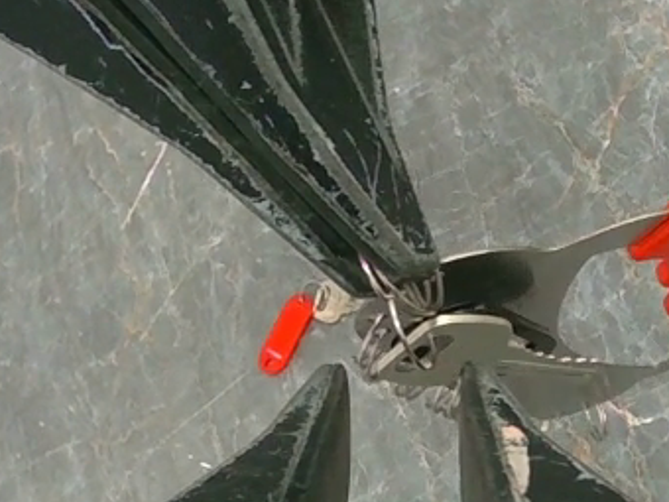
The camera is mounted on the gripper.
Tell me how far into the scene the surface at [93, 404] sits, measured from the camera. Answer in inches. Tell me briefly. Approximately 21.6 inches.
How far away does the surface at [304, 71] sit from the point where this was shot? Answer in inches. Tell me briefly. Approximately 5.4 inches.
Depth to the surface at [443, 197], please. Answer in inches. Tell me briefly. Somewhere near 17.9 inches.
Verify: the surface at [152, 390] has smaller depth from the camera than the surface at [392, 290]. no
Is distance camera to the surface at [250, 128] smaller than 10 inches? yes
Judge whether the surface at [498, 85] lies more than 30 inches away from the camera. no
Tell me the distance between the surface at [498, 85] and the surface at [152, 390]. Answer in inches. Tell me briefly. Just about 10.7 inches.
